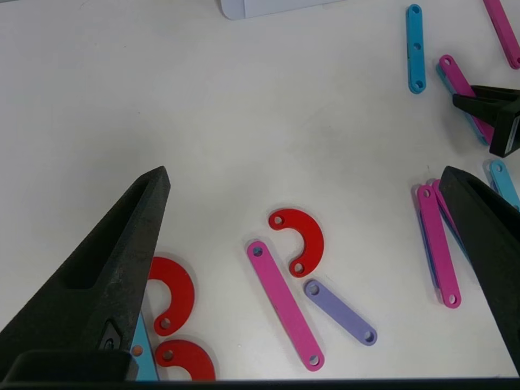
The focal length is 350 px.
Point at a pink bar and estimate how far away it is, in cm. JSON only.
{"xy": [281, 299], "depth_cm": 32.5}
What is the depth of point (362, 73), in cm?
40.8
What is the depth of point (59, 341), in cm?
6.3
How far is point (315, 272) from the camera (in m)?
0.347
